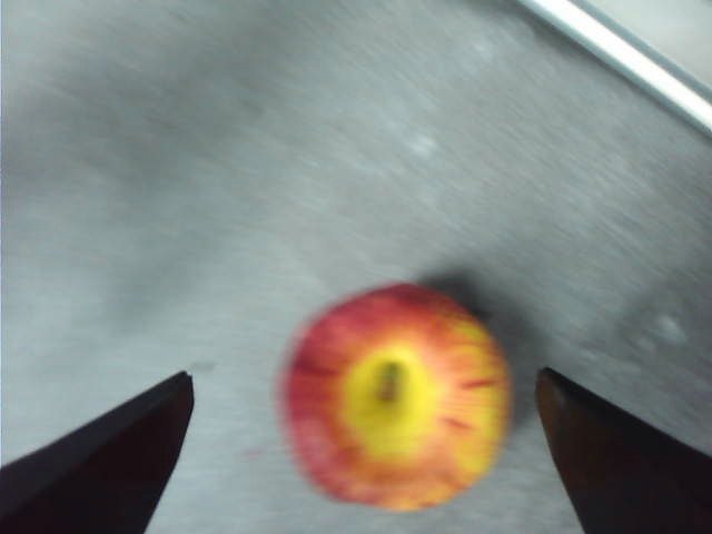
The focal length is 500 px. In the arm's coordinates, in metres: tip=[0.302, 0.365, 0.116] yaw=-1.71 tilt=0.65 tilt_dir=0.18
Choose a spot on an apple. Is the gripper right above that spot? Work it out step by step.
Apple: pixel (394, 395)
Going straight down, the gripper lands at: (385, 386)
Error right in the picture ≈ 0.002 m
Error up in the picture ≈ -0.002 m
Picture right, in the arm's axes = (cos(yaw), sin(yaw)) = (cos(-1.71), sin(-1.71)) = (-0.139, -0.990)
Picture up, in the arm's axes = (-sin(yaw), cos(yaw)) = (0.990, -0.139)
Move = error right × picture right + error up × picture up = 0.002 × (-0.139, -0.990) + (-0.002) × (0.990, -0.139) = (-0.002, -0.002) m
Goal = tip + move = (0.302, 0.365) + (-0.002, -0.002) = (0.300, 0.363) m
Length of the move = √((-0.002)² + (-0.002)²) = 0.003 m
Lined up (within 0.02 m)? 0.003 < 0.02, so yes
